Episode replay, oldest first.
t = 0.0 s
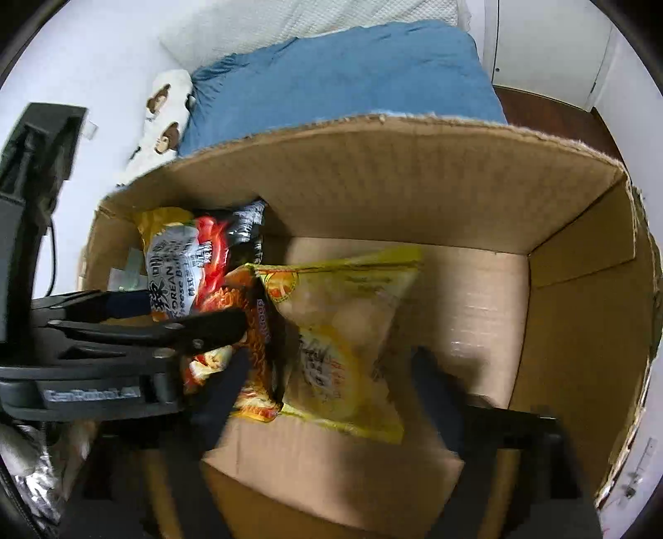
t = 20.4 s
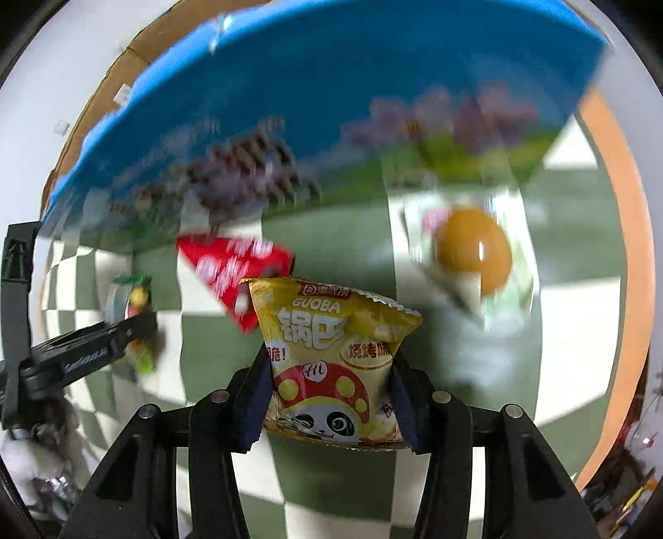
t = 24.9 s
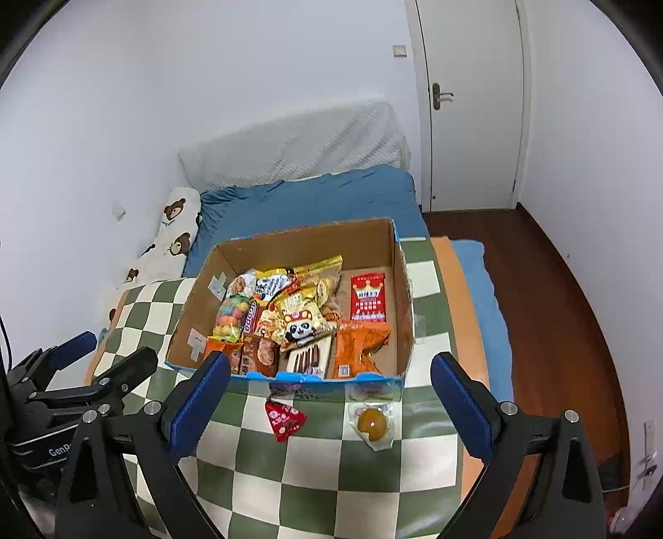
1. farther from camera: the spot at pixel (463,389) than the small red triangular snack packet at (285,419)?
no
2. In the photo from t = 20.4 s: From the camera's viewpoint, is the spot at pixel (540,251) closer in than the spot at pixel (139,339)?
yes
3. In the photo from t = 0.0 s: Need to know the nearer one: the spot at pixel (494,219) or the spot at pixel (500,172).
spot at pixel (500,172)
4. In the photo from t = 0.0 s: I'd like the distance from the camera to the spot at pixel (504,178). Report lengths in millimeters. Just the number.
65
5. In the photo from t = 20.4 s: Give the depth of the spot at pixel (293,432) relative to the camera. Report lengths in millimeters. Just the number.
94
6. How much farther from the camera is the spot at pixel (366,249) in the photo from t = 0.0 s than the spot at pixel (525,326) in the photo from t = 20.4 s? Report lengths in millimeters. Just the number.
46
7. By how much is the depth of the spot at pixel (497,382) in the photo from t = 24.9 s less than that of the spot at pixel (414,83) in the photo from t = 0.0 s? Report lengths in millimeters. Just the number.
289
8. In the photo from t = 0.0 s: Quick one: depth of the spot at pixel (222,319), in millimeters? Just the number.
108
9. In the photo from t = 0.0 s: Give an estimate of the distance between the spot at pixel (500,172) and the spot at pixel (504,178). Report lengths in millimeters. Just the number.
4
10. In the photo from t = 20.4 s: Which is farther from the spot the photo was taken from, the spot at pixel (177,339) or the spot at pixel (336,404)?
spot at pixel (177,339)
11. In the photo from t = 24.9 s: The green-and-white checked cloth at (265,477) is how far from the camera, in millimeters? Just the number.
272
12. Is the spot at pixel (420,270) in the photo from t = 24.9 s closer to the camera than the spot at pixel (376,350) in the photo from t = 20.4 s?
no
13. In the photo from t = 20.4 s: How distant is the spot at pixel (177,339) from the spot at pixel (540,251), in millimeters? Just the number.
256
